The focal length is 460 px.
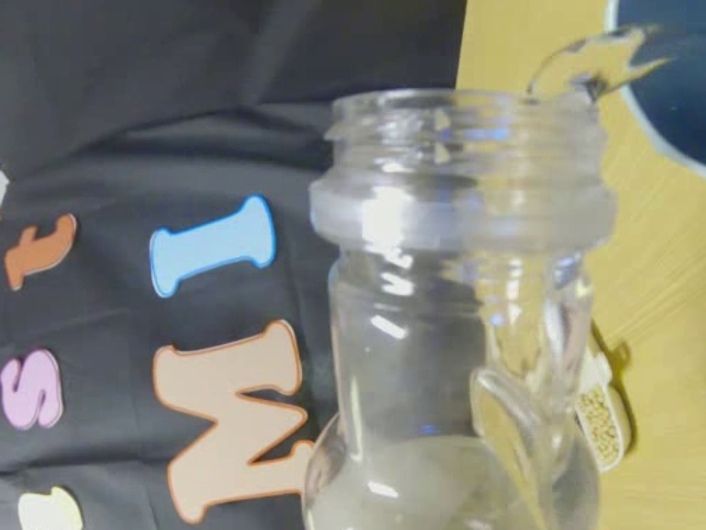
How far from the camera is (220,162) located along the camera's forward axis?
91.9 centimetres

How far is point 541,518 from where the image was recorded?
66 mm

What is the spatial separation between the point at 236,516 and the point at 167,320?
0.423 meters

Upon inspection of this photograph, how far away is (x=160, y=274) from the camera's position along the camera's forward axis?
867 millimetres

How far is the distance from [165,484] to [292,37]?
98.8cm

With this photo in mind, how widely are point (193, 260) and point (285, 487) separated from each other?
505 mm

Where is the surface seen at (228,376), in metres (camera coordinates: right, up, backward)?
(-0.221, -0.209, -0.751)

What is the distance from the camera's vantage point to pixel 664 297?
24.1 cm

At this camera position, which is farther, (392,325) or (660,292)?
(660,292)

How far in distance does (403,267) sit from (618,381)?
1.099 ft

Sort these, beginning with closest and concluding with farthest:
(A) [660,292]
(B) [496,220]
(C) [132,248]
(B) [496,220]
(A) [660,292]
(C) [132,248]

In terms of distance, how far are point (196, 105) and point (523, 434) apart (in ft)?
3.463

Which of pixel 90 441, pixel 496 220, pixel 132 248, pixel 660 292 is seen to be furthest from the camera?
pixel 132 248

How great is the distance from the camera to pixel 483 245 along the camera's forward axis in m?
0.058

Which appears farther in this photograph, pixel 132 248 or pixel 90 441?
pixel 132 248

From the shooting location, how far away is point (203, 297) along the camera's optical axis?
0.828 meters

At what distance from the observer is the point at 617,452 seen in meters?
0.289

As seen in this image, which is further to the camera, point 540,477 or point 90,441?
point 90,441

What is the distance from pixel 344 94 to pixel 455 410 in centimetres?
97.0

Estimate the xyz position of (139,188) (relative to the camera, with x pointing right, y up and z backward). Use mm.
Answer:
(-497, 223, -966)

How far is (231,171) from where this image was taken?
2.988 ft

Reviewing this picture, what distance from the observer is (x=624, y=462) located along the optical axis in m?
0.310

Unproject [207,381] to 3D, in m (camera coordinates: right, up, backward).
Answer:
(-0.263, -0.218, -0.755)
